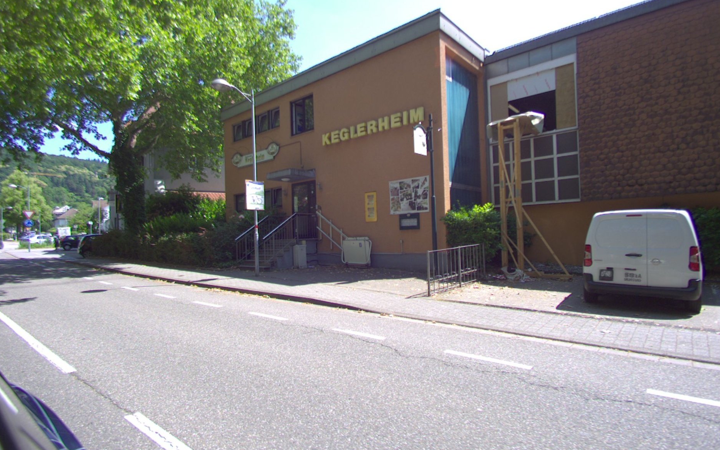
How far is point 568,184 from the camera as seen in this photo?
40.6 feet

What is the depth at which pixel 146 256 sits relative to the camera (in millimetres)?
17410

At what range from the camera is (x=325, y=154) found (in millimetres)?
14696

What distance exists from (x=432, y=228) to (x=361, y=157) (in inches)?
146

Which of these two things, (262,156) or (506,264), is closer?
(506,264)

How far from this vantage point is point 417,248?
12.1 m

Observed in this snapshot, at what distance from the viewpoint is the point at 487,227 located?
10997 mm

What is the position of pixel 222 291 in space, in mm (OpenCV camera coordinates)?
(-3664, 1721, 10118)

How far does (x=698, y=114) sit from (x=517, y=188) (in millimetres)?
4661

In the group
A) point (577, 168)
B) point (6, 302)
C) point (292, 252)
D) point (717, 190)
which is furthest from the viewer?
point (292, 252)

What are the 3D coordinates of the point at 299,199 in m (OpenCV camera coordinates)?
(-2.57, -1.05, 16.32)

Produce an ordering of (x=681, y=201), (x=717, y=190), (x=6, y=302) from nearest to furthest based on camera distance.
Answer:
(x=6, y=302), (x=717, y=190), (x=681, y=201)

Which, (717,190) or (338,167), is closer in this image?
(717,190)

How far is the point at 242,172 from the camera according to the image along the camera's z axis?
720 inches

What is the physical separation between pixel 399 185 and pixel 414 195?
681mm

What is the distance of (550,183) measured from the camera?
1266 centimetres

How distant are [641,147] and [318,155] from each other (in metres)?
10.2

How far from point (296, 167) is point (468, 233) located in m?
7.76

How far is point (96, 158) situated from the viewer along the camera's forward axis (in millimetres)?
20302

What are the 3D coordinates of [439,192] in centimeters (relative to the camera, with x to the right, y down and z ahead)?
(237, -94, 1157)

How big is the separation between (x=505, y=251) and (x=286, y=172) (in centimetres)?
800

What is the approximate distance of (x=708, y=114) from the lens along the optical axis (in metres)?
9.99
